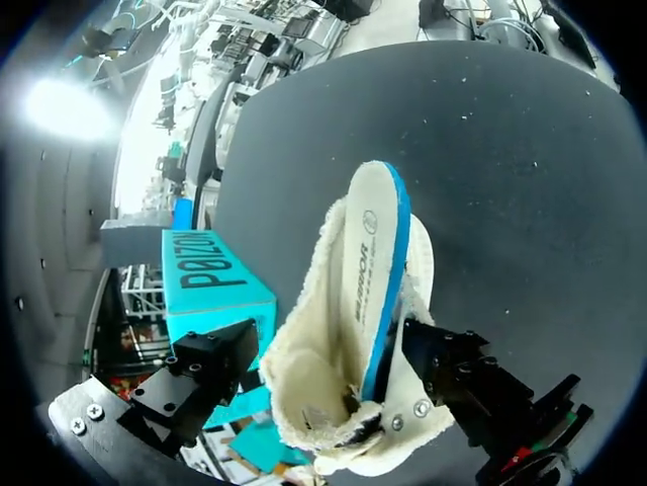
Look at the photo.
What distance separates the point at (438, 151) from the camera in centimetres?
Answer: 13.7 cm
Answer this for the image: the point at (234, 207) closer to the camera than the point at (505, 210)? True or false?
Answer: False
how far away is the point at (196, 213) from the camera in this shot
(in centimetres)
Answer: 106.9 cm
